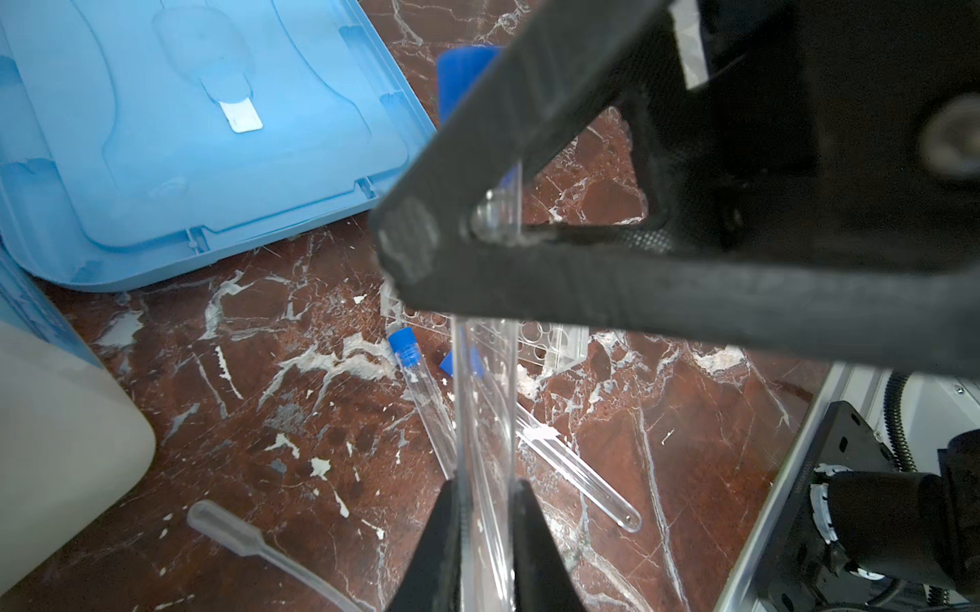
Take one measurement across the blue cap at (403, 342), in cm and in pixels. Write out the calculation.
Real size ≈ 2.3 cm
Edge pixels: (397, 330), (415, 364)
Size in pixels = √((415 - 397)² + (364 - 330)²) = 38 px
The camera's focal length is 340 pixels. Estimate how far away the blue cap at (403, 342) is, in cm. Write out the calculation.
Depth = focal length × real size / size in pixels = 340 × 2.3 / 38 = 20.6 cm
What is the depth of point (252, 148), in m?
0.235
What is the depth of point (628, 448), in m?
0.246
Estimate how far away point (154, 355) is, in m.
0.183
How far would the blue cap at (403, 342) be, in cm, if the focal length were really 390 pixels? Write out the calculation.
Depth = focal length × real size / size in pixels = 390 × 2.3 / 38 = 23.6 cm
